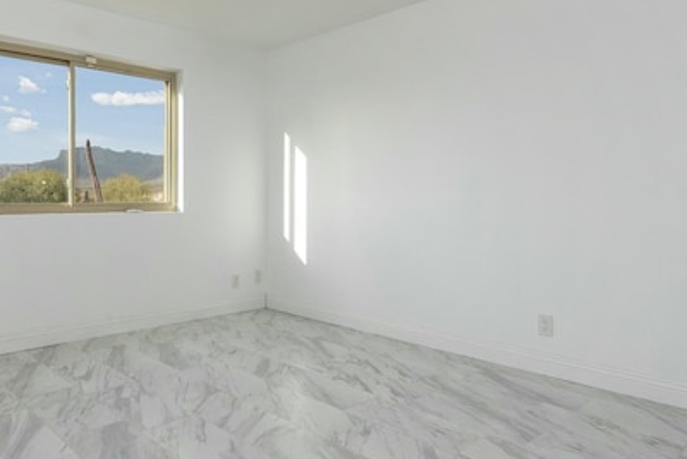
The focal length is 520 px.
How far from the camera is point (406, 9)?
385 centimetres

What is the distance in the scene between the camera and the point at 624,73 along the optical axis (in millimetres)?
3031

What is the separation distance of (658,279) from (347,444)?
6.06ft

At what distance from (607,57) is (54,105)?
3.56m

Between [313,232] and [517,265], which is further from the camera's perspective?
[313,232]

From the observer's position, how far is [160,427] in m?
2.32

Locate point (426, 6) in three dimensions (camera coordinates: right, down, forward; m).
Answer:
(0.57, -1.58, 3.74)

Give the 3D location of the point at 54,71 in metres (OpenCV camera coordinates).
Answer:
(-2.12, -1.16, 3.50)

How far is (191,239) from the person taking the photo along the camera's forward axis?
169 inches

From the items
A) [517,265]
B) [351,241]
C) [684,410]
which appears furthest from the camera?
[351,241]

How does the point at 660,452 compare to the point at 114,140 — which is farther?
the point at 114,140

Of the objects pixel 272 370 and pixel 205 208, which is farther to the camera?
pixel 205 208

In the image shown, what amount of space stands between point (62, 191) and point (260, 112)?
1.93 meters

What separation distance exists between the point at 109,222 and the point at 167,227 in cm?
49

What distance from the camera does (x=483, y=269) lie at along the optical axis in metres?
3.57

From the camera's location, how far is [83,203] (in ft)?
12.1

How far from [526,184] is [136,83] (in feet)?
9.80

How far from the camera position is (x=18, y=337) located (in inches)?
128

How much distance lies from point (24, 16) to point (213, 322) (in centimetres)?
267

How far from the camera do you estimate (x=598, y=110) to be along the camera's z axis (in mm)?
3122

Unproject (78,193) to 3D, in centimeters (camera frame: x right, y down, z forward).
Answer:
(-199, -27, 367)

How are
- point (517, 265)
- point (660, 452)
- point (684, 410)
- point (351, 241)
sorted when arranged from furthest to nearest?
point (351, 241) > point (517, 265) > point (684, 410) > point (660, 452)

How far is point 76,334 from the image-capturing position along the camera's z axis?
3561 millimetres
